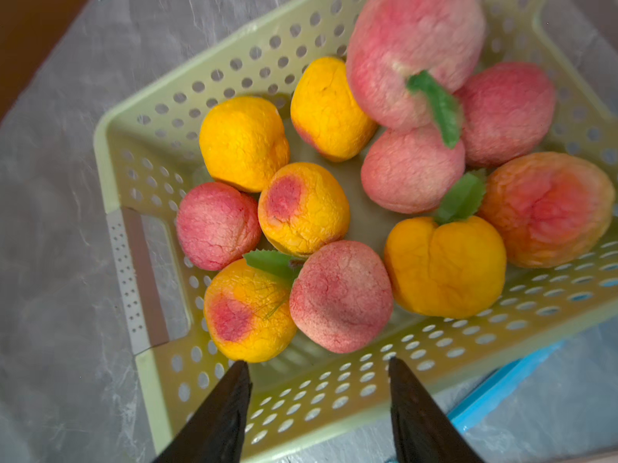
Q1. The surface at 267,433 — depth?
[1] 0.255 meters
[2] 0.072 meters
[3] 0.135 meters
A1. 3

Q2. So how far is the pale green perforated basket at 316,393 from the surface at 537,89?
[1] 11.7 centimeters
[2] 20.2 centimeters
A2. 2

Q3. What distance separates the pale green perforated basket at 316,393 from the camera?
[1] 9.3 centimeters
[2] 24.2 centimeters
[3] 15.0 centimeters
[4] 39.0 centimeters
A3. 3

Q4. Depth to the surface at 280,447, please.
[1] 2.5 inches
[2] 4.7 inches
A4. 2

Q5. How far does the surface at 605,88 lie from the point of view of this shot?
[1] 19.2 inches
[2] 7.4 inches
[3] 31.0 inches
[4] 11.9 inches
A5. 2

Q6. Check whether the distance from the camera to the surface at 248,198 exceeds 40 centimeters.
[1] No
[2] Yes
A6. 1

